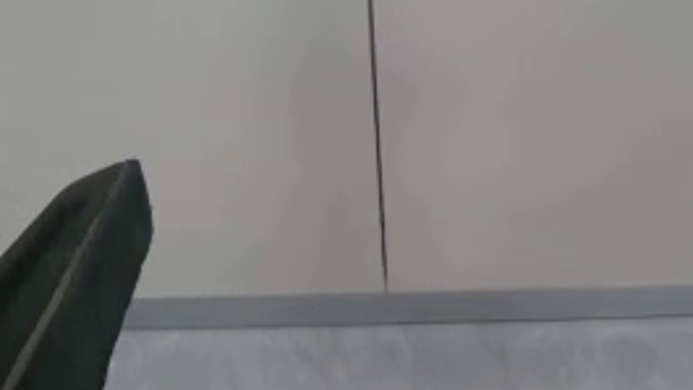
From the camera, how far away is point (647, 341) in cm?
94.5

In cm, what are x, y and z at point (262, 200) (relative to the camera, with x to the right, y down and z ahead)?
(-7.6, 0.5, 78.2)

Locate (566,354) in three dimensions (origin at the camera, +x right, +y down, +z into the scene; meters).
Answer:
(0.251, 0.182, 0.943)

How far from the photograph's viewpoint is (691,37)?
25.45 inches

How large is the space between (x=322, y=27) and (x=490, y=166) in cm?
19.9

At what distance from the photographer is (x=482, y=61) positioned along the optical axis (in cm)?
67.2

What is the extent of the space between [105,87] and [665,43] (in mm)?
449

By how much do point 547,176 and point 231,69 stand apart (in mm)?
292

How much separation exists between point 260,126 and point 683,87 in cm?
35.4

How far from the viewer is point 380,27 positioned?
0.654m

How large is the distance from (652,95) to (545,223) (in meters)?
0.165

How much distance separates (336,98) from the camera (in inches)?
27.60

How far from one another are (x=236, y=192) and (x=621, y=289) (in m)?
0.451

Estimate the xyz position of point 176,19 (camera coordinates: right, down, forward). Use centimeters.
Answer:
(-12.8, -13.3, 65.5)

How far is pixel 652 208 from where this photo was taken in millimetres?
771

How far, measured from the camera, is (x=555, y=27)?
64.7 centimetres

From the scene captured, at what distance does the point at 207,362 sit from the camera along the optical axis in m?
0.976

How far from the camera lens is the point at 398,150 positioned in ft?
2.413
